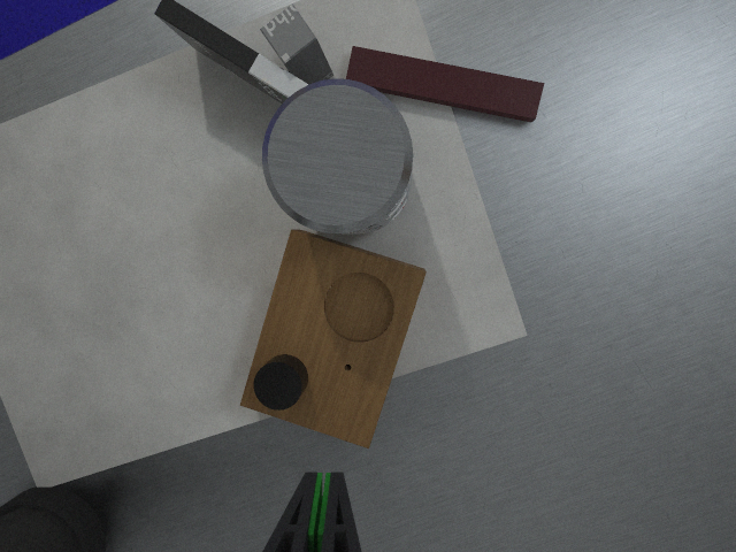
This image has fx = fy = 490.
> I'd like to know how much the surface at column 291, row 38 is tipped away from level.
0 degrees
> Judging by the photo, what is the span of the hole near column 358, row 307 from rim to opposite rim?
4.6 centimeters
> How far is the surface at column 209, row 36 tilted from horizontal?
0 degrees
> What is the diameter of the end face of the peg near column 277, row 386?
3.1 centimeters
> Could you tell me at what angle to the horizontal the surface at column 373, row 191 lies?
0 degrees
